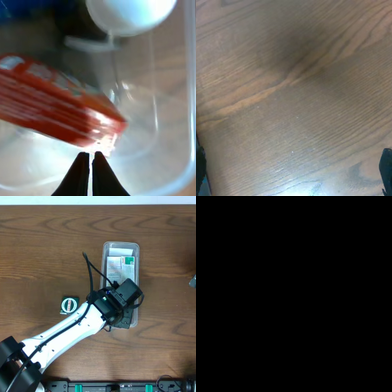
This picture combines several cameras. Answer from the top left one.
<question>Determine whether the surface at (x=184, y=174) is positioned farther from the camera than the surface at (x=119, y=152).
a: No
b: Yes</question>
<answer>b</answer>
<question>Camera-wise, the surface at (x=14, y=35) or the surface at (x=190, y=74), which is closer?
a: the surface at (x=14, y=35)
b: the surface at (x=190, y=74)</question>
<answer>a</answer>
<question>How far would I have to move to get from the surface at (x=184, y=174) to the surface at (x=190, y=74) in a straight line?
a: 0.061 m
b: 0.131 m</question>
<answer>b</answer>
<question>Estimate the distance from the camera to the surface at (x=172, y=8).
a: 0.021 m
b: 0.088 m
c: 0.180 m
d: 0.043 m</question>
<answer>c</answer>
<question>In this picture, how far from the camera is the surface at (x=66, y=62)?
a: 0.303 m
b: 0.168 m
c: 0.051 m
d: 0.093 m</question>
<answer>b</answer>
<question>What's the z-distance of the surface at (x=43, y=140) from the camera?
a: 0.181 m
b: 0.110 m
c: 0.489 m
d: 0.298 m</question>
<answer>a</answer>
